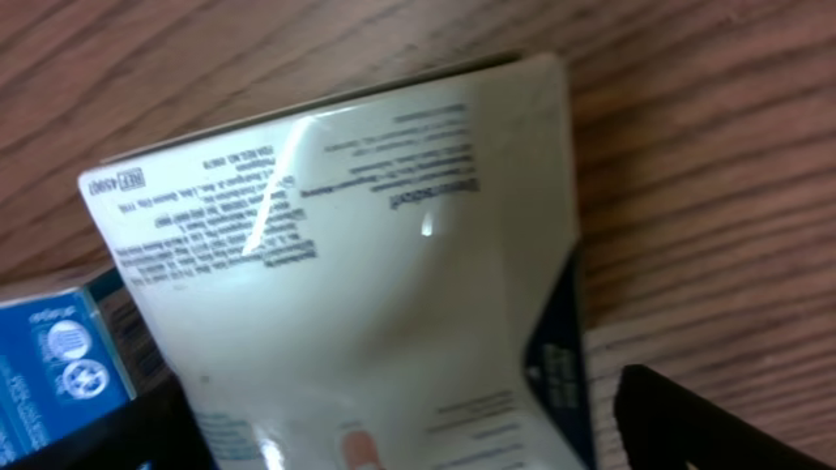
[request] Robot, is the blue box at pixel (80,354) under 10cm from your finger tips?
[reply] Yep
